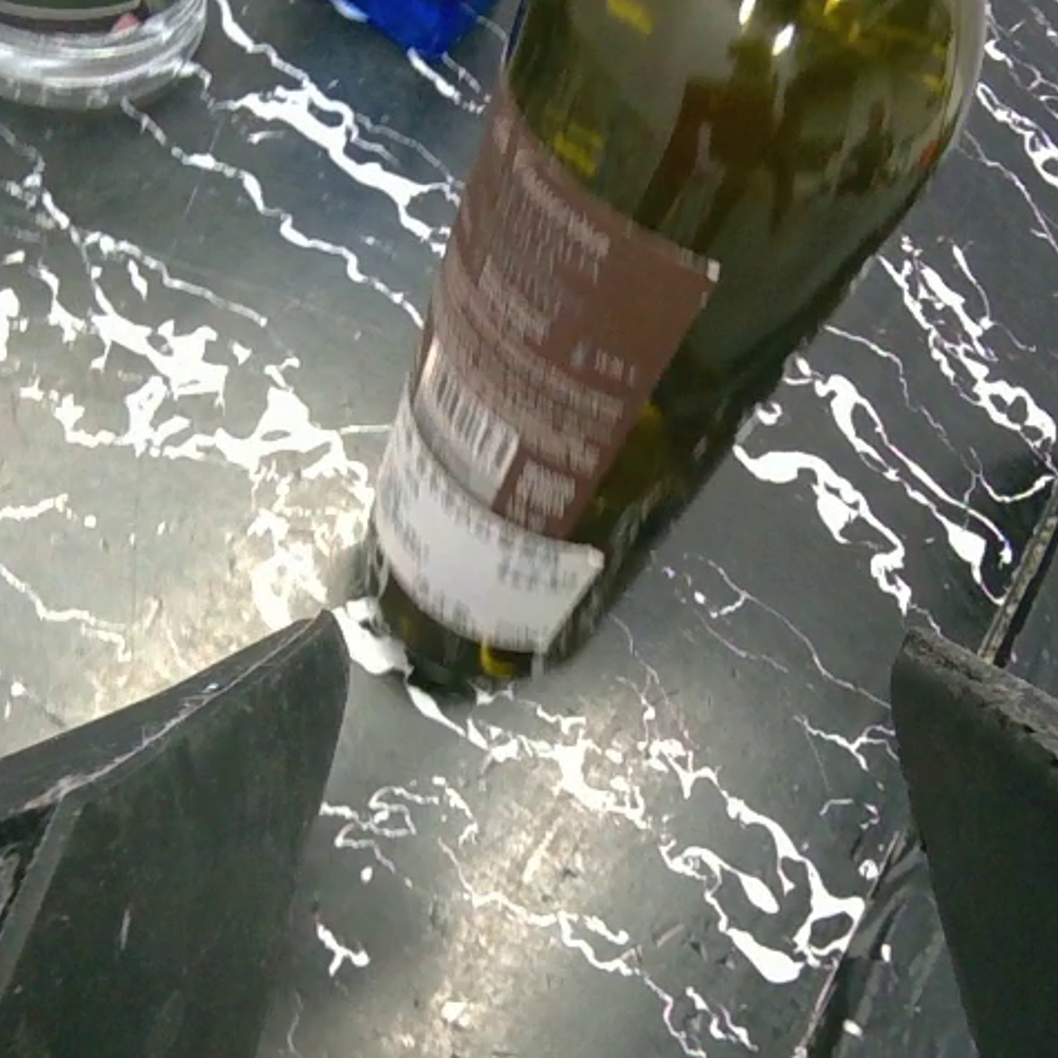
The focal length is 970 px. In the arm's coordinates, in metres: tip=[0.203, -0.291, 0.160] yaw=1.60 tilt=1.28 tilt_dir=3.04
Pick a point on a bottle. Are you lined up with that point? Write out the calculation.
Bottle: pixel (725, 121)
Spot straight below the gripper: (413, 770)
Offset right in the image ≈ 0.000 m
Offset up in the image ≈ 0.067 m
Image right, in the arm's axes = (cos(yaw), sin(yaw)) = (cos(1.60), sin(1.60)) = (-0.029, 1.000)
Image up, in the arm's axes = (-sin(yaw), cos(yaw)) = (-1.000, -0.029)
Move = offset right × image right + offset up × image up = 0.000 × (-0.029, 1.000) + 0.067 × (-1.000, -0.029) = (-0.067, -0.002) m
New position = tip + move = (0.203, -0.291) + (-0.067, -0.002) = (0.136, -0.293) m
Length of the move = √((-0.067)² + (-0.002)²) = 0.067 m
Lined up (within 0.02 m)? 0.067 ≥ 0.02, so no
